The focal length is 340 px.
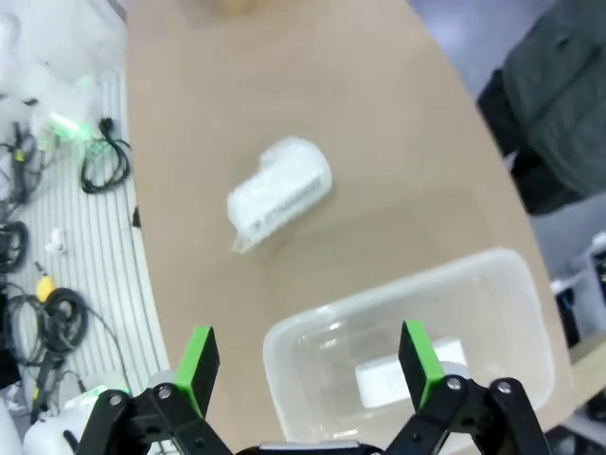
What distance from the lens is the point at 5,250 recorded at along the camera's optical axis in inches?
28.47

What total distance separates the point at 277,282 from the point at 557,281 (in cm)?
127.5

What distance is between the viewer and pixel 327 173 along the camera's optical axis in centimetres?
44.7

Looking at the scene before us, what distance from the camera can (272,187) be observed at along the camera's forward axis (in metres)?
0.436

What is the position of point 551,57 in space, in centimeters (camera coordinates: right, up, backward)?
(42.9, 30.8, -42.9)

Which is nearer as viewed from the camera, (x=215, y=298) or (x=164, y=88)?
(x=215, y=298)

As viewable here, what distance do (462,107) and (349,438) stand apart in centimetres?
54.1

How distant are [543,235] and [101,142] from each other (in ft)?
5.459

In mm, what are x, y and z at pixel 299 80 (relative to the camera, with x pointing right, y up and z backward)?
(-7, 267, -554)

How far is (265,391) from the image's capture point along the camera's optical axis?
1.505 ft

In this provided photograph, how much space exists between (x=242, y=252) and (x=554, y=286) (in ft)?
4.175

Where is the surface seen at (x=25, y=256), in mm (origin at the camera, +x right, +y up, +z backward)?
(-770, -58, -730)

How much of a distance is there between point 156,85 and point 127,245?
34.5cm

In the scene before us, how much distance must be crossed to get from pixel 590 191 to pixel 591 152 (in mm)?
124

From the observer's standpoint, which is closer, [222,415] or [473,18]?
[222,415]

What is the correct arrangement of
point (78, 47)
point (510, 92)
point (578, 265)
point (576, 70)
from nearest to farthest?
point (576, 70) < point (510, 92) < point (578, 265) < point (78, 47)

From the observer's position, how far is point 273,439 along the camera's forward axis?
1.453ft

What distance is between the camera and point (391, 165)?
503 millimetres

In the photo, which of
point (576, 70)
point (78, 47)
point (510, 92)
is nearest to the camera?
point (576, 70)

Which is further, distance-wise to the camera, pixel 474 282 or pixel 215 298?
pixel 215 298

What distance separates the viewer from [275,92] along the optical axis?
55.5 cm

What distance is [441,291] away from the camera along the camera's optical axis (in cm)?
45.8

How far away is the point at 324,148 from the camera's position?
523 mm
